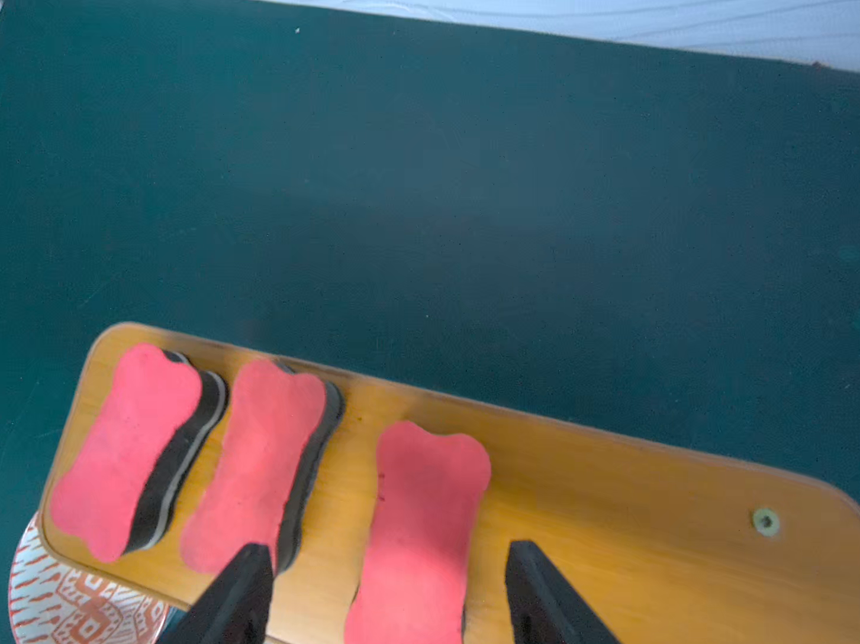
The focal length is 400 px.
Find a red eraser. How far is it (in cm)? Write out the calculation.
Pixel: (403, 620)
Opposite edges: (367, 546), (467, 564)
Apparent size = √((467 - 367)² + (564 - 546)²) = 102 px
Real size ≈ 3.1 cm
Depth = focal length × real size / apparent size = 400 × 3.1 / 102 = 12.2 cm
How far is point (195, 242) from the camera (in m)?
0.357
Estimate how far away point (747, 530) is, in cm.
12.9
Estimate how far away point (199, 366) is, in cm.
17.0
